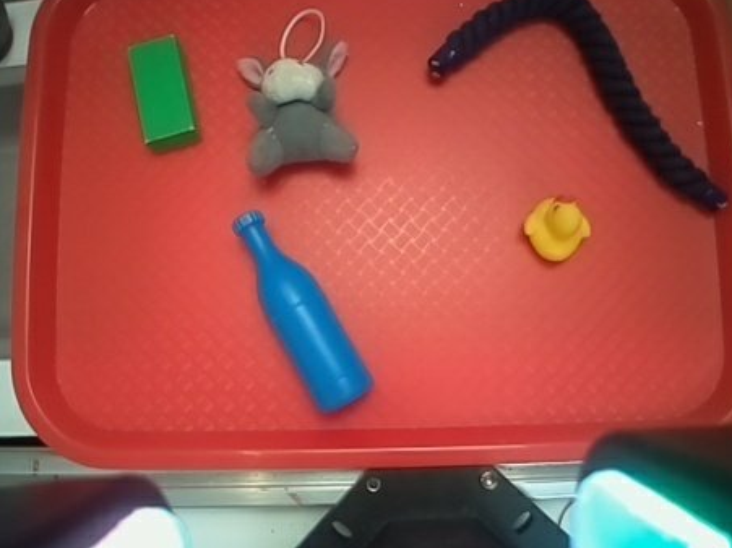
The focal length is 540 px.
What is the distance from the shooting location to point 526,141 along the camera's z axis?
0.303m

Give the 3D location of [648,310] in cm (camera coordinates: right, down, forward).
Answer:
(15.7, 1.9, 28.8)

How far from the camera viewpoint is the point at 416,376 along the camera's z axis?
0.938 ft

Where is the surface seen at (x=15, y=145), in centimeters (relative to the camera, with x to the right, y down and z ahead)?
(-20.6, -7.6, 31.5)

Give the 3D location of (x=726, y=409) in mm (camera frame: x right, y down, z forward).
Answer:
(194, 72, 268)

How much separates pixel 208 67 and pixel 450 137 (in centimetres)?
14.4

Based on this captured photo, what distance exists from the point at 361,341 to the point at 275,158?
0.345ft

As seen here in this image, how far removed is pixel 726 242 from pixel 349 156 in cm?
21.4

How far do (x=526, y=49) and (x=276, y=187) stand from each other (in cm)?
16.4

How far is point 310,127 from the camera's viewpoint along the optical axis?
275mm

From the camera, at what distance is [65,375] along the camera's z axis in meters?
0.291

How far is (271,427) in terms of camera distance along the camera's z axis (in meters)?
0.285

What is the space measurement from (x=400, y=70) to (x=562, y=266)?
0.143 meters

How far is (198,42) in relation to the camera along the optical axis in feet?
1.040

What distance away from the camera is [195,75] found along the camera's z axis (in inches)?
12.37

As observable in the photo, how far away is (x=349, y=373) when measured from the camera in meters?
0.264

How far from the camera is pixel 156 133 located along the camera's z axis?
0.297 metres

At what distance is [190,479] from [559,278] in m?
0.230
